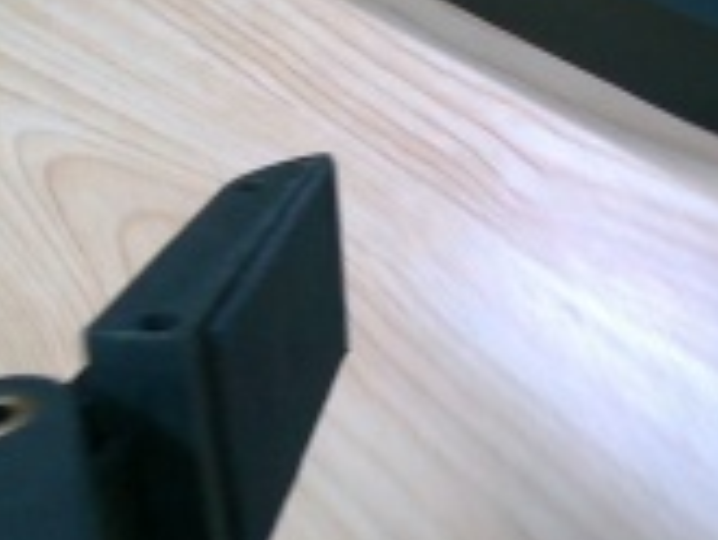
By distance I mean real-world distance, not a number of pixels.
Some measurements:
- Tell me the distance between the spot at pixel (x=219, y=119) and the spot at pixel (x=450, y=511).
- about 11.3 cm
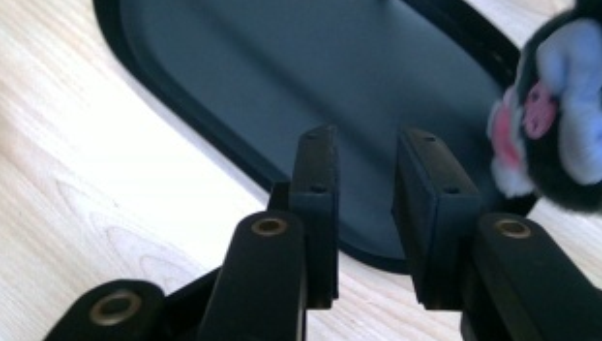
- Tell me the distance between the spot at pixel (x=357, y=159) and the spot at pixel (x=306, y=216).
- about 18.8 cm
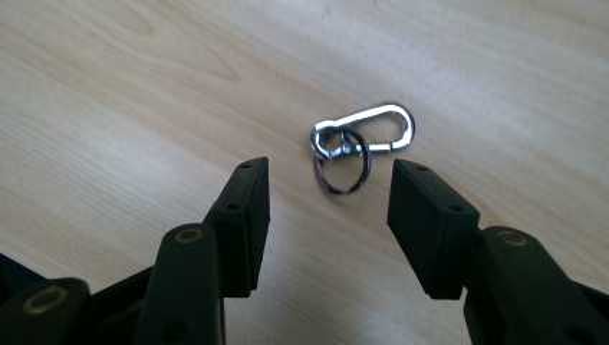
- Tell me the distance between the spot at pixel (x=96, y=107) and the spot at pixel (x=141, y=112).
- about 2.3 cm
